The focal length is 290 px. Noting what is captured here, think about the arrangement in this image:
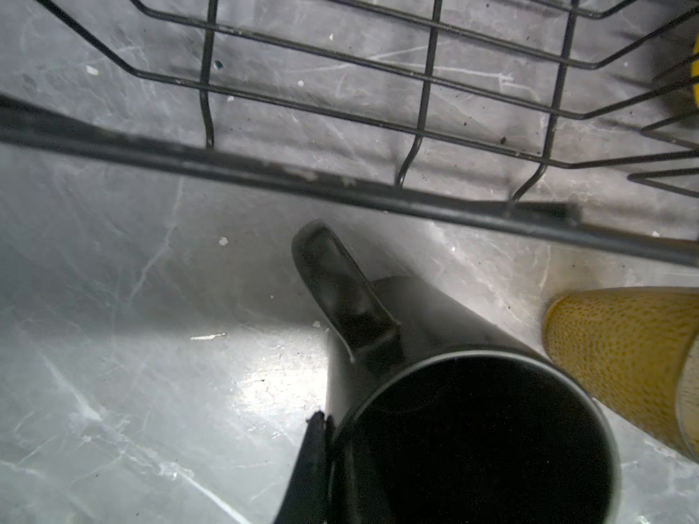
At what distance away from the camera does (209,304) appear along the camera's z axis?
0.163m

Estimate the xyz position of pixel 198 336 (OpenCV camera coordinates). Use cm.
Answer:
(-8.6, 4.0, 16.3)

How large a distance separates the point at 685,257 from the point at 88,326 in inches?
9.28

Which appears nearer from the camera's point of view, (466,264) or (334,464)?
(334,464)

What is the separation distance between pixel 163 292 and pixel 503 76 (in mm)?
228

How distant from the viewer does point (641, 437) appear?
22.0 centimetres

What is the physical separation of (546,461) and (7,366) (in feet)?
0.834

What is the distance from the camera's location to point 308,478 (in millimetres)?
66

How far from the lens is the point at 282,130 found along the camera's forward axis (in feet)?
0.528

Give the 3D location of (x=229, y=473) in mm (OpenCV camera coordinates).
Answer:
(-72, 118, 170)

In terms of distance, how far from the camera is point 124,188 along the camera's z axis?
0.497ft

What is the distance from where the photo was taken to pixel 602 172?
7.76 inches

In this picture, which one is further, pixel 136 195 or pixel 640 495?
pixel 640 495

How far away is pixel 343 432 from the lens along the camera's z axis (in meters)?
0.075

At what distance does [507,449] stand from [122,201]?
21.3 centimetres

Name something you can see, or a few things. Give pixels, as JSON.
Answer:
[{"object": "black mug", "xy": [429, 326]}]

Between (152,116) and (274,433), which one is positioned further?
(274,433)

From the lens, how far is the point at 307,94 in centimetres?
16.1
